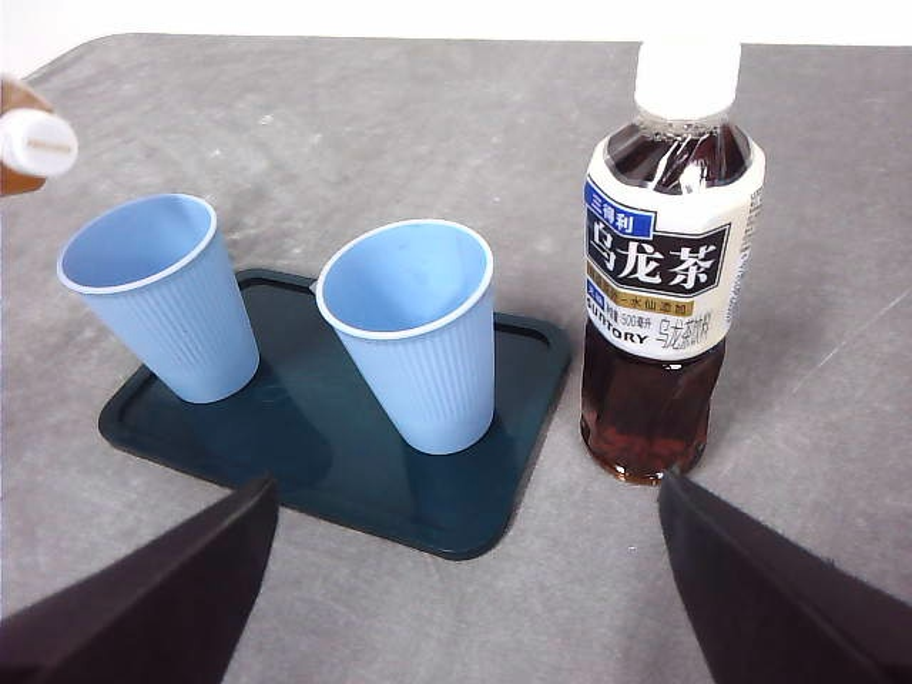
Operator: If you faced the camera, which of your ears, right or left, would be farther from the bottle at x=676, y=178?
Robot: right
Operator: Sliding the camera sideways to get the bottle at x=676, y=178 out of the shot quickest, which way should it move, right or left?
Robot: left
